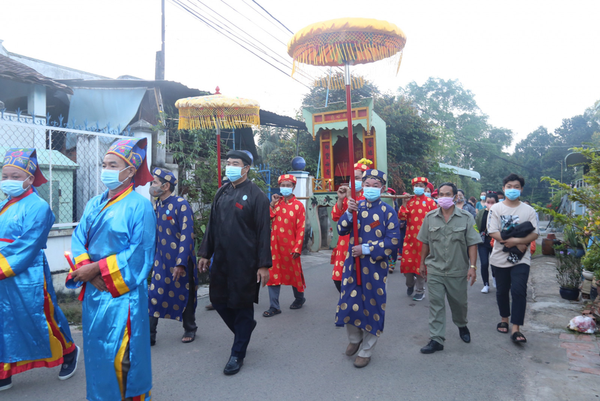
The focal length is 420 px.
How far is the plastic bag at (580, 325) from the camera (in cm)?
463.3
